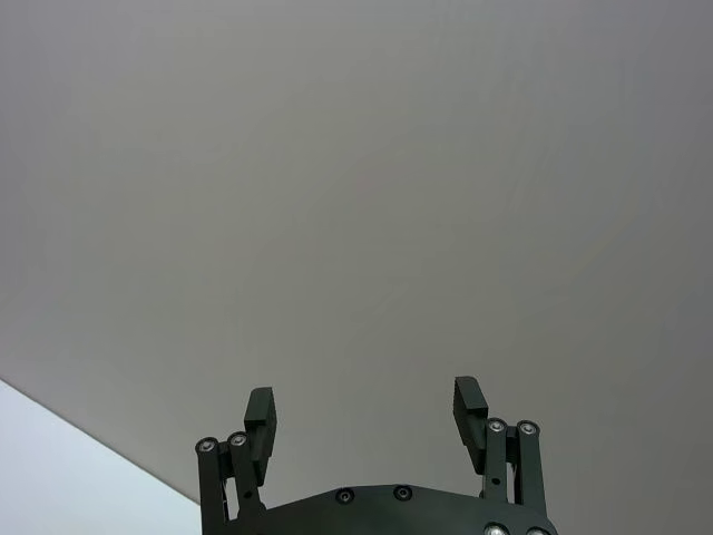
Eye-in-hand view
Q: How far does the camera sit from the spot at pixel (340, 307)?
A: The depth is 30.7 centimetres.
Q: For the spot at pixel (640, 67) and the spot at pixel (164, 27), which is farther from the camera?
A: That's the spot at pixel (164, 27).
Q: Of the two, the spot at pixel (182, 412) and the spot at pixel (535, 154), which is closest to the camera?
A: the spot at pixel (535, 154)
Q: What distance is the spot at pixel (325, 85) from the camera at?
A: Estimated at 27.0 centimetres.
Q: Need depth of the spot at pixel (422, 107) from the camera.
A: The depth is 24.7 centimetres.
